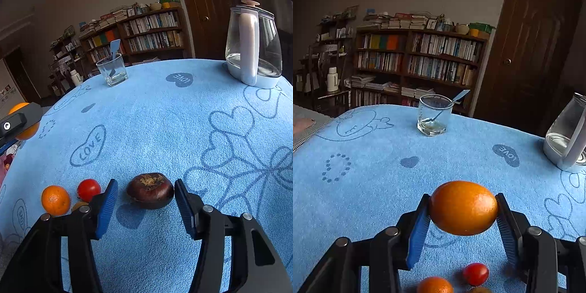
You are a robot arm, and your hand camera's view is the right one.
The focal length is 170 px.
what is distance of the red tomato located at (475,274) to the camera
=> Around 15.1cm.
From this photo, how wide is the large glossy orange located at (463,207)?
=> 4.2cm, roughly.
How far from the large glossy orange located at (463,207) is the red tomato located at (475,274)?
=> My estimate is 11.1cm.
